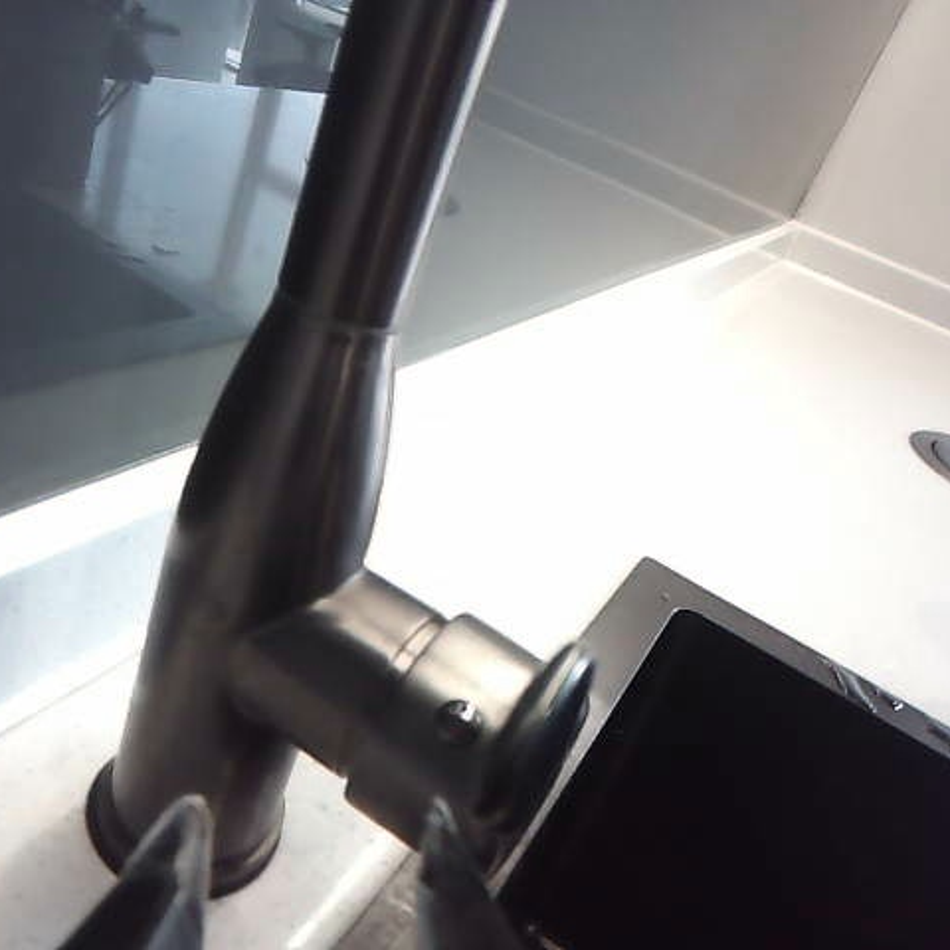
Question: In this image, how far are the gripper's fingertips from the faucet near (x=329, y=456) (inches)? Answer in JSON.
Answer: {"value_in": 3.2}

